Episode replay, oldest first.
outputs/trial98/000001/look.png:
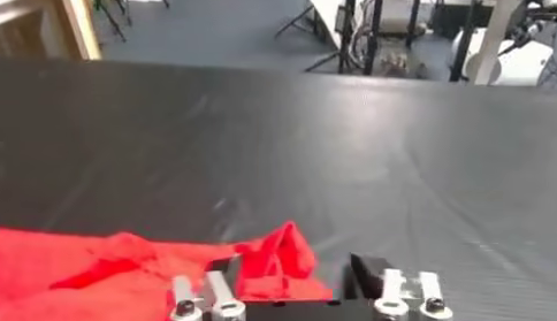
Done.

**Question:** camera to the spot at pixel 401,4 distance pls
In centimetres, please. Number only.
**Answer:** 338.6

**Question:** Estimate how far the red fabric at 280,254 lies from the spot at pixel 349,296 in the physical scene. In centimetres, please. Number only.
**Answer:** 4.9

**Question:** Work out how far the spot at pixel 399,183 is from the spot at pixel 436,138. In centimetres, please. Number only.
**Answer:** 8.4

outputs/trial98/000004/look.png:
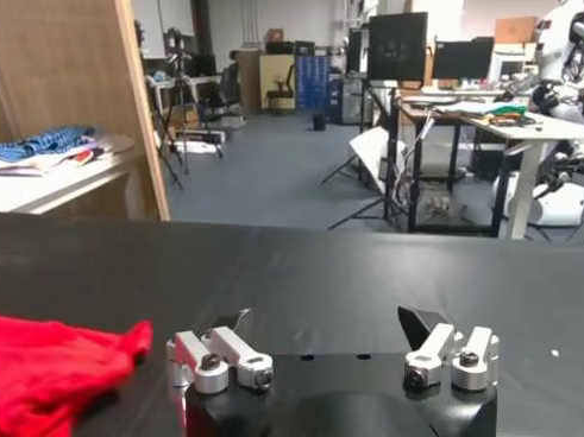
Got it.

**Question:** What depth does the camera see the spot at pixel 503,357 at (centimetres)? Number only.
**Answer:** 34.7

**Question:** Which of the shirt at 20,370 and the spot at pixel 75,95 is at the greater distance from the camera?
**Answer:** spot at pixel 75,95

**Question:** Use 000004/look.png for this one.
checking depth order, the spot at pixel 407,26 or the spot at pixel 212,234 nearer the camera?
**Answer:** spot at pixel 212,234

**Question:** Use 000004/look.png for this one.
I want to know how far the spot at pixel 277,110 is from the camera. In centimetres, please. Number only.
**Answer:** 697.8

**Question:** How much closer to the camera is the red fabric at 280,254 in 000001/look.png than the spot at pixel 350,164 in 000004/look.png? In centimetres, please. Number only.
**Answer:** 353.9

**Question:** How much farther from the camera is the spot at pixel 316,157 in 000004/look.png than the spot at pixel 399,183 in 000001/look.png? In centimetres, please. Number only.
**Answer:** 391.3

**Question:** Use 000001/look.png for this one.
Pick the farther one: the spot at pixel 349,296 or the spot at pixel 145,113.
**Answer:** spot at pixel 145,113

